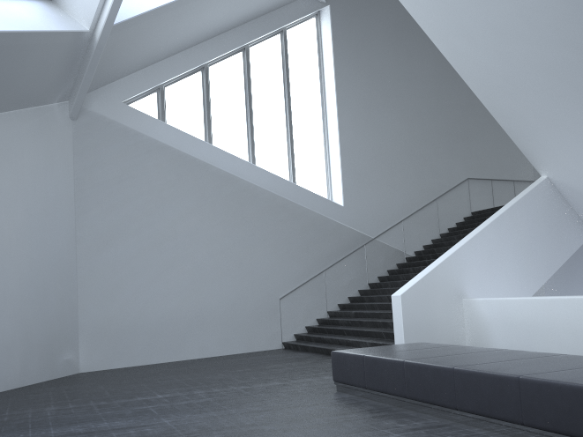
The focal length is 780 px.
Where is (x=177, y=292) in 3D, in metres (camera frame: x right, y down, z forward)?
(-2.68, 1.76, 18.73)

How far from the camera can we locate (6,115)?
50.4ft

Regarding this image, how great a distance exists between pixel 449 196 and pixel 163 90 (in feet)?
31.9

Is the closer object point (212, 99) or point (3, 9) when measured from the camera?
point (3, 9)

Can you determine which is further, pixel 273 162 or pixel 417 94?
pixel 417 94

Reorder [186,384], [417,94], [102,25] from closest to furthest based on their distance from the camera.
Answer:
[186,384], [102,25], [417,94]

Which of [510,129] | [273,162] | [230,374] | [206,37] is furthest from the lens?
[273,162]

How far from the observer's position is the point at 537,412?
22.1 feet

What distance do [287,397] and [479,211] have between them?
1496cm

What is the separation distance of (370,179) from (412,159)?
1839 millimetres

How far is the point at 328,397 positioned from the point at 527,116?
8096 millimetres

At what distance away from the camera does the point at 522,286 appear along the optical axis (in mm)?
16634

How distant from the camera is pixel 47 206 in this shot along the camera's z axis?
16.4 m

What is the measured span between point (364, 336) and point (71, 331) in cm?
630

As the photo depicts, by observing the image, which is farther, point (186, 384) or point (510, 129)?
point (510, 129)

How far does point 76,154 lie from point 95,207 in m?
1.25

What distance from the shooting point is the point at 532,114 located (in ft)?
50.8

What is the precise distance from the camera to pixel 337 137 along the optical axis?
870 inches

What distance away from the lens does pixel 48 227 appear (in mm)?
16443

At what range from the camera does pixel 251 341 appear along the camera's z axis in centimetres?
1972

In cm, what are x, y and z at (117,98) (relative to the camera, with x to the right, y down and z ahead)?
(-405, -281, 1840)

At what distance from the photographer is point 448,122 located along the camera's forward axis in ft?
80.9

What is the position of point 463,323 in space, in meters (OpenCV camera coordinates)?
(3.32, 2.03, 15.02)
